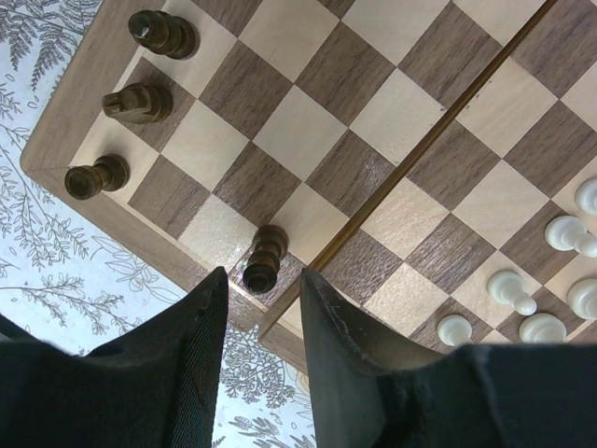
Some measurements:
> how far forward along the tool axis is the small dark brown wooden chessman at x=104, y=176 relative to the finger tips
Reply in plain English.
The approach-axis offset between the TCP and the small dark brown wooden chessman at x=104, y=176 is 4.7 cm.
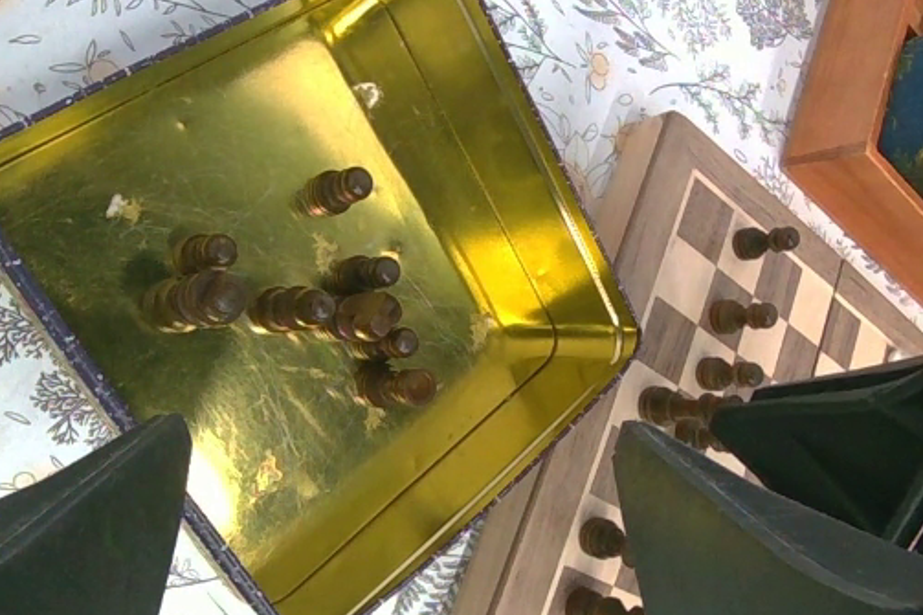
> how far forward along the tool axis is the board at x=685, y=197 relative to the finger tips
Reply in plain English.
The approach-axis offset between the TCP and the board at x=685, y=197 is 19.5 cm.
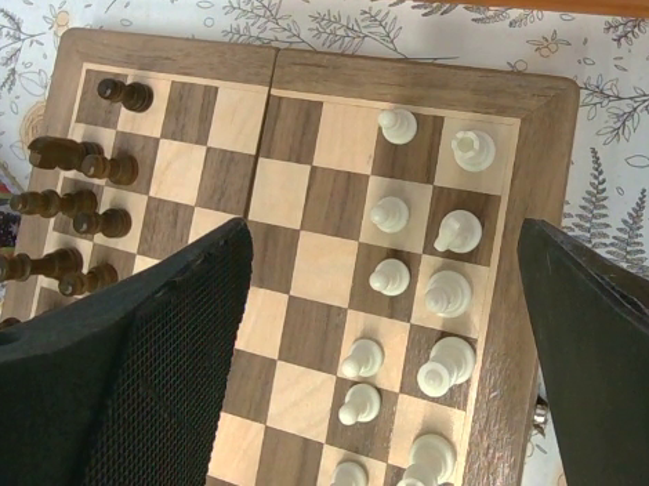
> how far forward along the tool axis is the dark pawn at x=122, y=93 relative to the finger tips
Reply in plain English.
The approach-axis offset between the TCP and the dark pawn at x=122, y=93 is 13.8 cm.
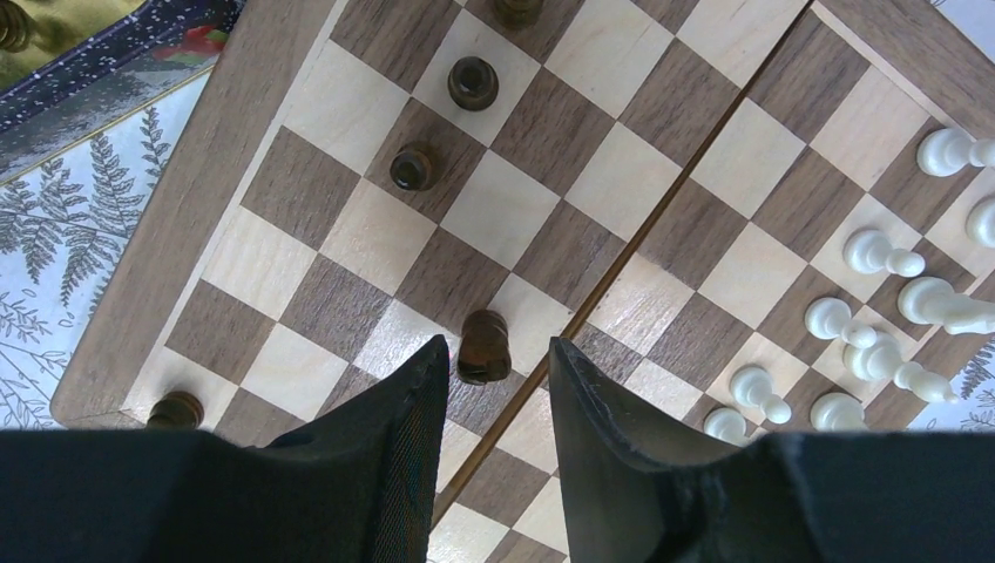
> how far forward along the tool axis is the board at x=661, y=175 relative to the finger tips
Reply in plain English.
The approach-axis offset between the TCP and the board at x=661, y=175 is 5.7 cm.
